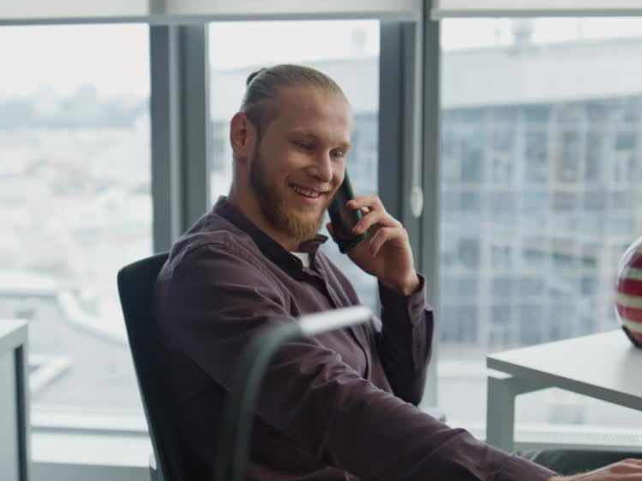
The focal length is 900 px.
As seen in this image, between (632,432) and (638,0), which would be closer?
(638,0)

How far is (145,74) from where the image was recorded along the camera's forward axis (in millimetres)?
2925

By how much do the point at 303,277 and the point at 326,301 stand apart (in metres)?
0.07

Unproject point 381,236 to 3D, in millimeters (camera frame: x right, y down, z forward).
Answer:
(114, -7, 1706)

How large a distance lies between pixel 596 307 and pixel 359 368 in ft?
5.10

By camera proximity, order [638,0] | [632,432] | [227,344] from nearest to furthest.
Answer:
[227,344], [638,0], [632,432]

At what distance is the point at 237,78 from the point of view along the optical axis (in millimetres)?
2933

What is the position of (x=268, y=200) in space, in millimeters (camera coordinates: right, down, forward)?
(-94, -72, 1610)

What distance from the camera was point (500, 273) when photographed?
301 centimetres

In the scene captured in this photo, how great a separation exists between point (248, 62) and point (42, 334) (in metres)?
1.23

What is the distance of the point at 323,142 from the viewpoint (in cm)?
159

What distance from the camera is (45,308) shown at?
3.17 m

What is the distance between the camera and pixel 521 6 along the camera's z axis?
2.64 metres

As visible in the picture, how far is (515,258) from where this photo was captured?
3.00 metres

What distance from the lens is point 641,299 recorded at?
205 cm

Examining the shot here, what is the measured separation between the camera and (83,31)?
2935mm

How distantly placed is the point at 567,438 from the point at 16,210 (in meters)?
2.03

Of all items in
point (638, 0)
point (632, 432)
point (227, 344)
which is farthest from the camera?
point (632, 432)

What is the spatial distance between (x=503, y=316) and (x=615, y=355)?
95 centimetres

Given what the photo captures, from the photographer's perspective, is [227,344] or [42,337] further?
[42,337]

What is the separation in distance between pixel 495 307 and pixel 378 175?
1.98 ft

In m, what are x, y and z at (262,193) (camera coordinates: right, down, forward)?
(-0.11, -0.08, 1.61)

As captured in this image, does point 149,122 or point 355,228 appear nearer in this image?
point 355,228
